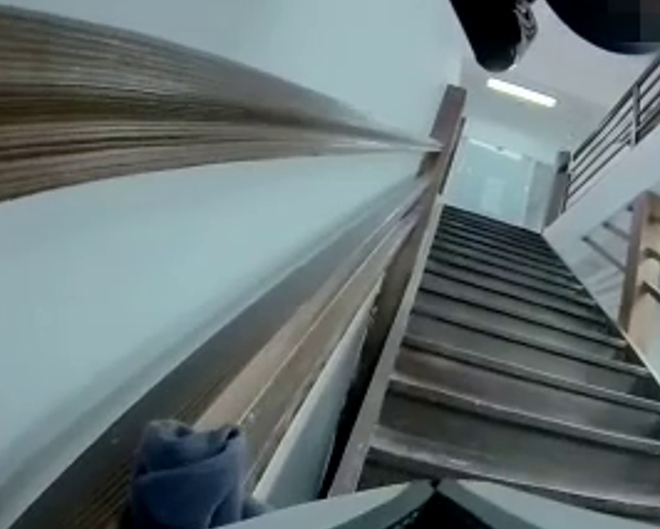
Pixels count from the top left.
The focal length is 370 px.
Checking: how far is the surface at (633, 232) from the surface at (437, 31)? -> Around 5.4 feet, point to point.
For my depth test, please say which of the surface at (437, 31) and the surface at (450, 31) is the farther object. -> That's the surface at (450, 31).
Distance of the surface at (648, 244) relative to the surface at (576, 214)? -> ~4.1 feet
